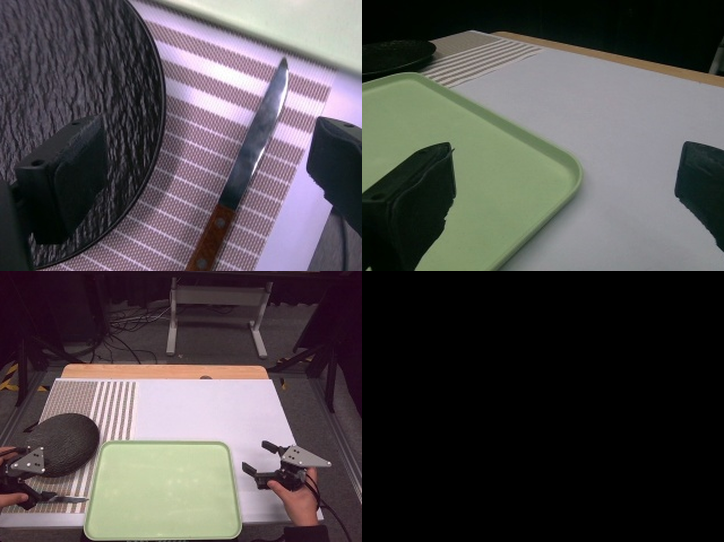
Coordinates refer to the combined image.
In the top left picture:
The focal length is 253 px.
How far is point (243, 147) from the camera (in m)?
0.163
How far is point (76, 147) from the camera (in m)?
0.077
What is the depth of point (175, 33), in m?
0.182
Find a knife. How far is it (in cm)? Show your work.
Position in the image: (246, 168)
Opposite edges: (233, 168), (252, 176)
Apparent size = √((252 - 233)² + (176 - 168)²) = 21 px
Actual size ≈ 1.3 cm
Distance from the camera = focal length · actual size / apparent size = 253 · 1.3 / 21 = 15.7 cm
